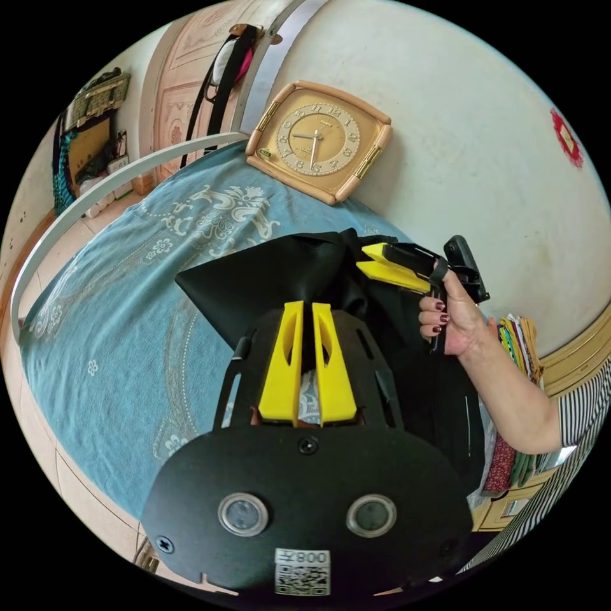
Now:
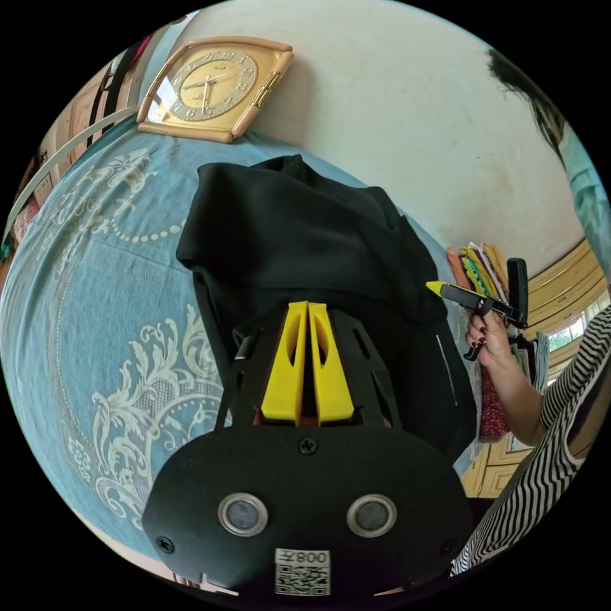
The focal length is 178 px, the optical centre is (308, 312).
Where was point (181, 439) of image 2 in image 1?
hidden
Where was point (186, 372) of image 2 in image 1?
[314, 396]
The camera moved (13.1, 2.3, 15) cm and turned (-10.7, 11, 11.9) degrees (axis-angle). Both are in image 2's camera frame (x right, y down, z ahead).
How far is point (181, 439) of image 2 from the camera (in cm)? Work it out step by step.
Same point in image 1: hidden, so can't triangulate
Depth by eye: about 15.4 cm
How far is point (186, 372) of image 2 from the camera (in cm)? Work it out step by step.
Same point in image 1: (314, 396)
Lens distortion: too large to triangulate
Depth by eye: about 19.1 cm
